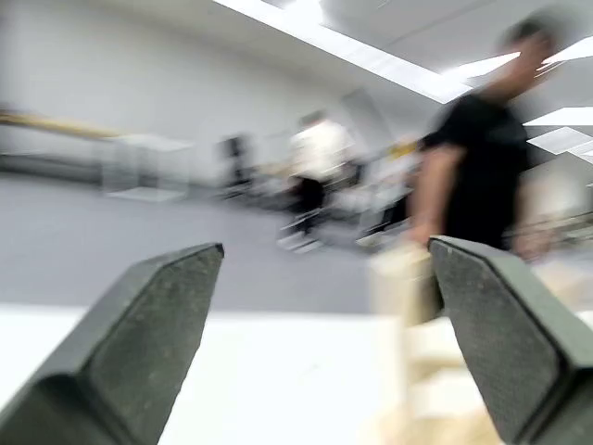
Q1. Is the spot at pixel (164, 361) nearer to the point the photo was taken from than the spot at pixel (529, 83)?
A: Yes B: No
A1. A

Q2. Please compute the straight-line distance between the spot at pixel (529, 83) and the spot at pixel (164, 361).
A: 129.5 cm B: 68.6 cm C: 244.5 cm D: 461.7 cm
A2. A

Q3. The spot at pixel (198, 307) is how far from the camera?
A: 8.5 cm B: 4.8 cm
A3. A

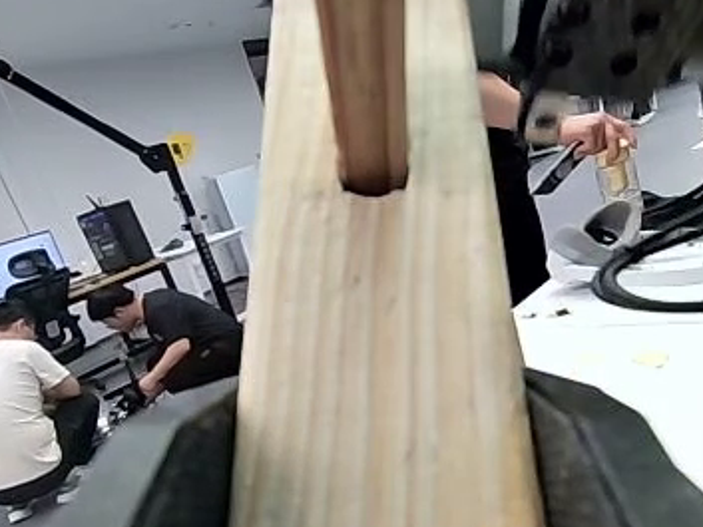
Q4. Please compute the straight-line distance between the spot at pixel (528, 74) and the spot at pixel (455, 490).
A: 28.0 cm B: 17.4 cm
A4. B

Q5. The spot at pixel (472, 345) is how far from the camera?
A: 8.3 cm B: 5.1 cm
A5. A

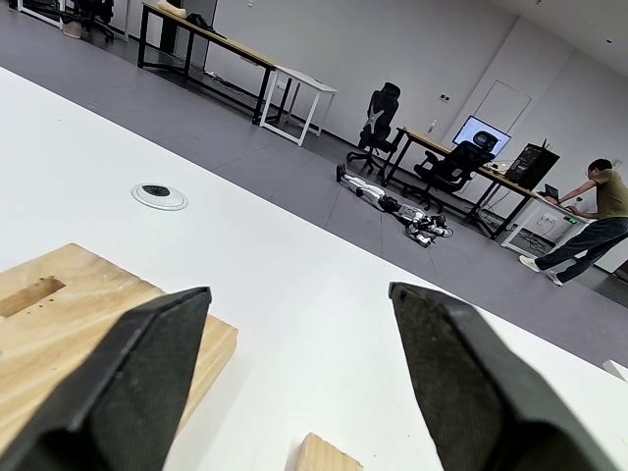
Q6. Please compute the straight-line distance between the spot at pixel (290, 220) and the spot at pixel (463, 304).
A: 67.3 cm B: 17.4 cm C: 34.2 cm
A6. C

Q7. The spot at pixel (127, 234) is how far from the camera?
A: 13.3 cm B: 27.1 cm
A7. B

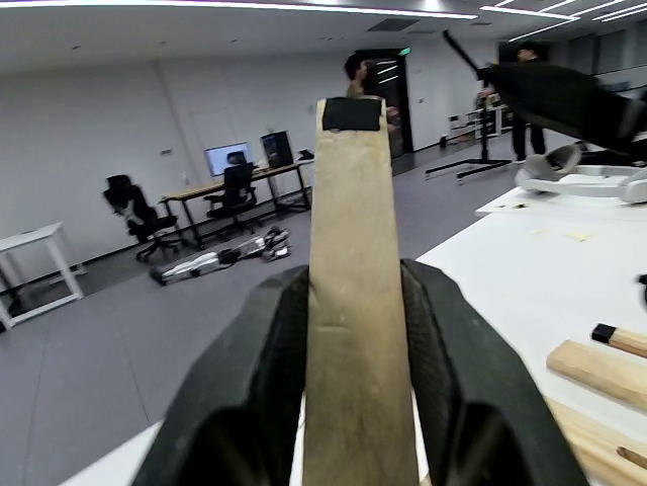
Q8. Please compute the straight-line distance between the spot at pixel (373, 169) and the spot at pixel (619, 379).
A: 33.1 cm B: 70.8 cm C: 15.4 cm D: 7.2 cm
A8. A

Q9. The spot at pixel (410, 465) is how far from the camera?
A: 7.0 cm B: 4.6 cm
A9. A

